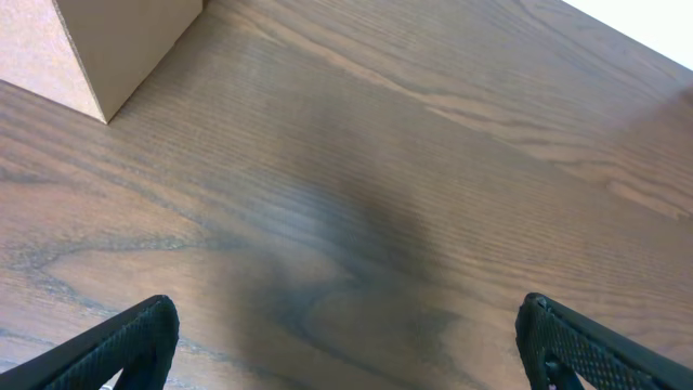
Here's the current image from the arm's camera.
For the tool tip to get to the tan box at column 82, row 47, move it 134 millimetres left, 65 millimetres up and 120 millimetres forward.
